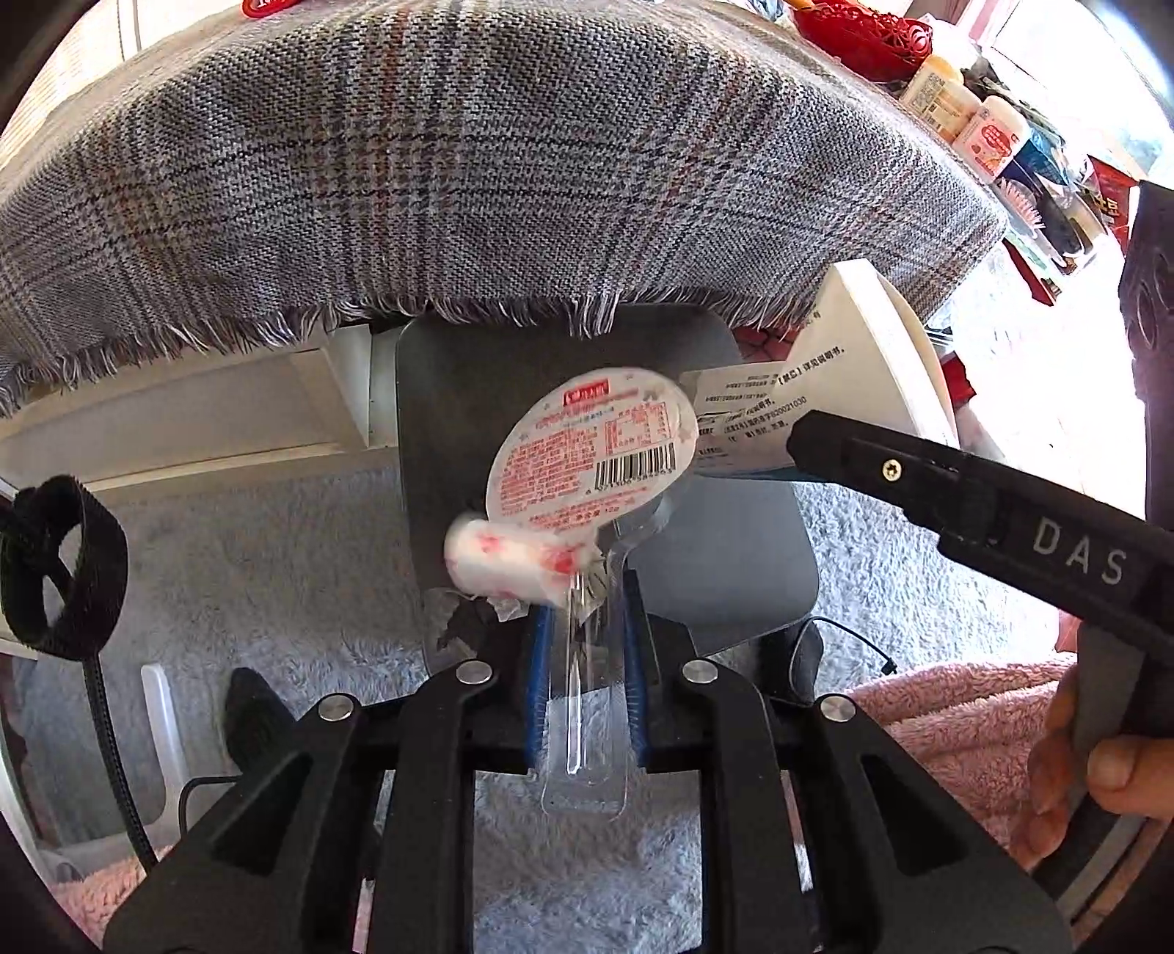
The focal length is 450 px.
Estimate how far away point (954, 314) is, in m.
0.356
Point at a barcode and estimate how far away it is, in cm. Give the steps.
Location: (654, 461)
Endpoints: (596, 477), (674, 456)
Apparent size = √((674 - 596)² + (477 - 456)²) = 81 px
Real size ≈ 2.2 cm
Depth = focal length × real size / apparent size = 450 × 2.2 / 81 = 12.2 cm
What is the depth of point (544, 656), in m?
0.085
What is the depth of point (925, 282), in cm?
24.1
